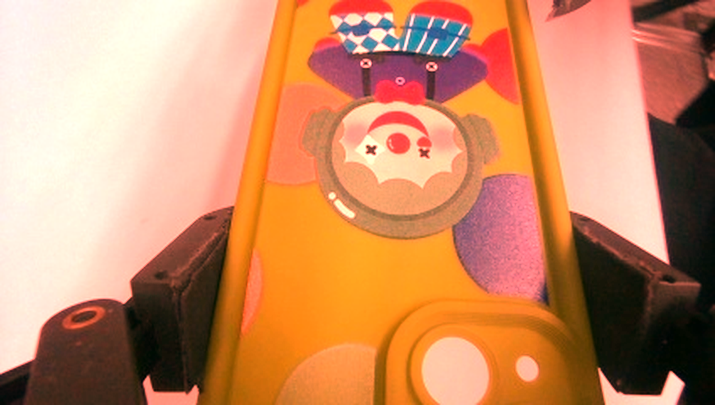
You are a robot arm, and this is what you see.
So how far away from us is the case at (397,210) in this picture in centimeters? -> 8 cm
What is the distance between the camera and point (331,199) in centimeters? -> 8 cm
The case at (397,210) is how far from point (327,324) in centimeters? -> 3 cm
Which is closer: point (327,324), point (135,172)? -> point (327,324)
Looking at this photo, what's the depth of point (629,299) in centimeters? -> 6 cm
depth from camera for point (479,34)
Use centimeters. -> 10 cm
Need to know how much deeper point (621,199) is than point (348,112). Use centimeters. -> 11 cm
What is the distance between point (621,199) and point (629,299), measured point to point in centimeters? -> 17 cm
